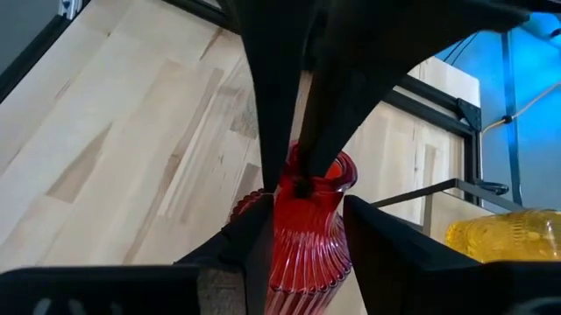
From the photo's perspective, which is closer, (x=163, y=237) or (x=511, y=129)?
(x=163, y=237)

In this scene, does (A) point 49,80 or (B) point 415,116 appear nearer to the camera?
(A) point 49,80

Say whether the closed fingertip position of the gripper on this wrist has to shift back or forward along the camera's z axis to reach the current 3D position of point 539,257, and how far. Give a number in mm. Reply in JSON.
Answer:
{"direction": "forward", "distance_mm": 118}

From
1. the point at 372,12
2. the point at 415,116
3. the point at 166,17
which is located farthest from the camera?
the point at 415,116

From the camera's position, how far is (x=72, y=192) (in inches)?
13.60

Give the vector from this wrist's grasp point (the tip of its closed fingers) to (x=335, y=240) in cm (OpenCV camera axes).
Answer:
(0.9, 1.5, 0.7)

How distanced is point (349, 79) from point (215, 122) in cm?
37.9

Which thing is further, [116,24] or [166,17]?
[166,17]

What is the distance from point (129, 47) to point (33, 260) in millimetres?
310

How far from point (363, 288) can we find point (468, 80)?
73.9 cm

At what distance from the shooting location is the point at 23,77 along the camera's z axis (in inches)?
14.66

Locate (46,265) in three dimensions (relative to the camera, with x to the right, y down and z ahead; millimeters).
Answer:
(-271, 122, 317)

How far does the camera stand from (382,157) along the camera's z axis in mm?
510

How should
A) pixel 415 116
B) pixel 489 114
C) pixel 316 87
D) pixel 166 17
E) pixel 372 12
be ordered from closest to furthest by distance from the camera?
pixel 372 12 → pixel 316 87 → pixel 166 17 → pixel 415 116 → pixel 489 114

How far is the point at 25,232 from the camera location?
31.8 centimetres

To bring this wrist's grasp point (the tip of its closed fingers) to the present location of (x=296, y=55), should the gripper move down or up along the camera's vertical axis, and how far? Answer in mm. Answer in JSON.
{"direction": "up", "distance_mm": 45}

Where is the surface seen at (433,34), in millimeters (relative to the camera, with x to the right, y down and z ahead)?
(35, -29, 67)

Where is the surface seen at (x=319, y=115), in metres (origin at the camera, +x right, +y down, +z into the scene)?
(0.011, -0.013, 0.091)

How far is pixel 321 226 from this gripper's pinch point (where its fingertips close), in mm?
9

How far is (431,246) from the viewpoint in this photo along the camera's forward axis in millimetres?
65

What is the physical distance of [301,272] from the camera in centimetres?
11.0

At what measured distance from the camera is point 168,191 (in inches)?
14.98

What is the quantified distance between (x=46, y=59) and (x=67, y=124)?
104 millimetres

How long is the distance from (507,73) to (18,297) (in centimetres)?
299.2

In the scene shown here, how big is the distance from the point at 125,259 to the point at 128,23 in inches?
14.09

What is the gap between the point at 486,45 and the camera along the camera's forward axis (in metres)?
2.348

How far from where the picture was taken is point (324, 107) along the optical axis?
0.088 meters
